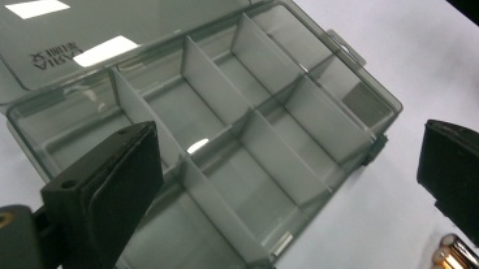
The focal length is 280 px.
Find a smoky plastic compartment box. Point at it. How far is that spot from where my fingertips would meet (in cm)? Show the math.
Where the fingertips would meet: pixel (285, 131), depth ~ 11.4 cm
Smoky plastic compartment box: pixel (134, 40), depth ~ 20.8 cm
Forward = object depth - fingertip depth = 20.8 - 11.4 = 9.4 cm
Right of the fingertips ~ -10.4 cm
Down from the fingertips ~ -6.1 cm
Total distance = sqrt(forward**2 + right**2 + down**2) = sqrt(9.4**2 + (-10.4)**2 + (-6.1)**2) = 15.3 cm
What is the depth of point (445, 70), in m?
0.325
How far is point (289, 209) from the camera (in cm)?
18.3
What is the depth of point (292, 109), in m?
0.216
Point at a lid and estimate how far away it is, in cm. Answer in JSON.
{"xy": [72, 16], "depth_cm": 20.3}
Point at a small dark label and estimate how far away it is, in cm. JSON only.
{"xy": [51, 57], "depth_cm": 17.3}
